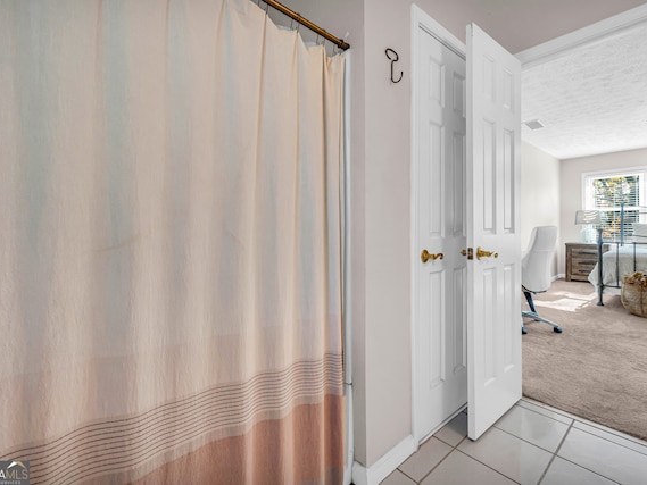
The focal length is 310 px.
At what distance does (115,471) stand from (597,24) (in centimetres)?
284

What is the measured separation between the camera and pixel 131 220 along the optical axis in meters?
0.84

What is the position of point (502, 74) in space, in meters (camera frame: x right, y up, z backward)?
(1.02, 0.96, -1.77)

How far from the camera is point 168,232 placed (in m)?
0.90

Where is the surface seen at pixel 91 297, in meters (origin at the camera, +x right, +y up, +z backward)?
(-0.60, -0.14, -0.78)

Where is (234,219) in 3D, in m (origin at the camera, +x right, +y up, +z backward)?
(-0.30, 0.08, -1.02)

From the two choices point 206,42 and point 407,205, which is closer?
point 206,42

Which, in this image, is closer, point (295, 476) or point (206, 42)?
point (206, 42)

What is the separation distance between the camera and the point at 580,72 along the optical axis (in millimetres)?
3195

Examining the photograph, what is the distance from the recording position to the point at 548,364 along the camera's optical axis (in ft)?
7.98

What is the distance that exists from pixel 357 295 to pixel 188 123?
0.91m

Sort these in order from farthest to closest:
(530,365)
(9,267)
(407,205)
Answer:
1. (530,365)
2. (407,205)
3. (9,267)

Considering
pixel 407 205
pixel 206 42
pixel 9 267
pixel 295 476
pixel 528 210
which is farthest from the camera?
pixel 528 210

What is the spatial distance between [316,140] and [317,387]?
3.24 ft

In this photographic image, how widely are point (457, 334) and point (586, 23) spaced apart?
1878 mm

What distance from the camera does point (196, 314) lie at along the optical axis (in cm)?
95

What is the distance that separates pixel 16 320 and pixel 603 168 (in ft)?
28.1

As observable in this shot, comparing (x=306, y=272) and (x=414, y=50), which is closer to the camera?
(x=306, y=272)

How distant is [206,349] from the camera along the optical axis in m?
0.97

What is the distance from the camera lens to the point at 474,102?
5.07ft

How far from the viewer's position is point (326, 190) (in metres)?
1.27

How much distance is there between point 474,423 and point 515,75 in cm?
200

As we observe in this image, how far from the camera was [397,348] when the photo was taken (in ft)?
4.76
